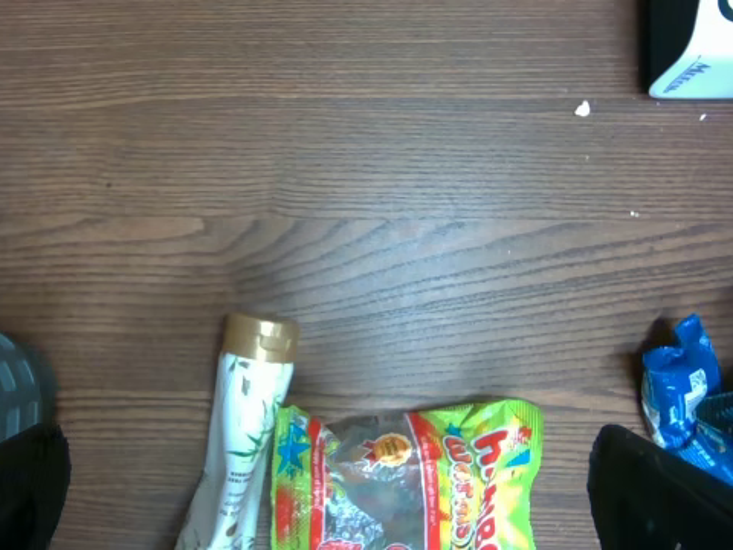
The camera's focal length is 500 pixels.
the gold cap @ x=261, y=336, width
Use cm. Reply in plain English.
2.6 centimeters, roughly.
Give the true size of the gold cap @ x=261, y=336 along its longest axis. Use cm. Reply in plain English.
Best guess, 4.6 centimeters.
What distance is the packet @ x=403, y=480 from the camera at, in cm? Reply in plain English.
Estimated at 30.5 centimeters.
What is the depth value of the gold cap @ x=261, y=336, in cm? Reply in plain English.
The depth is 30.3 centimeters.
